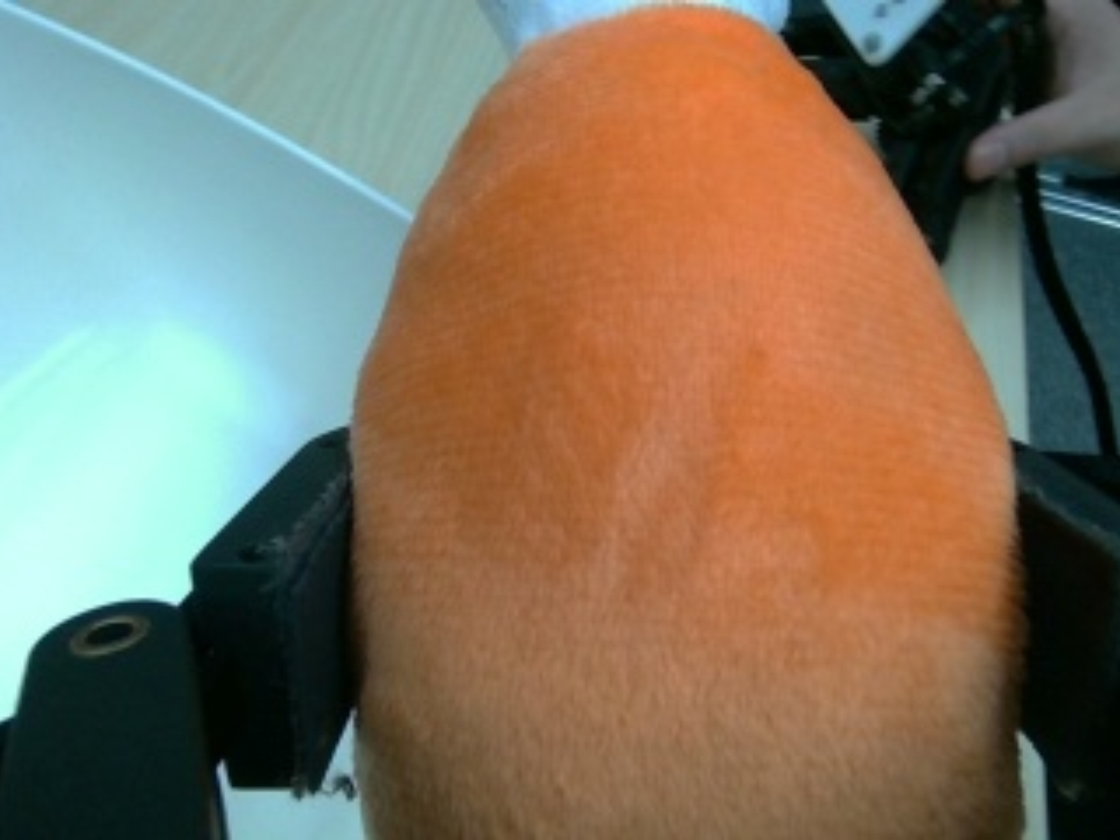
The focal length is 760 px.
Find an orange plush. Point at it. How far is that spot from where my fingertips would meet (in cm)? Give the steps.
Where the fingertips would meet: at (656, 470), depth ≈ 11.4 cm
Orange plush: at (673, 460), depth ≈ 6.4 cm
Forward = object depth − fingertip depth = 6.4 − 11.4 = -5.0 cm
Right of the fingertips ≈ -0.3 cm
Down from the fingertips ≈ -0.4 cm
Distance = √(forward² + right² + down²) = √((-5.0)² + (-0.3)² + (-0.4)²) = 5.0 cm
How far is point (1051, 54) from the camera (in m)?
0.329
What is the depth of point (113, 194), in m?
0.257
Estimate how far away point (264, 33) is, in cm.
41.6
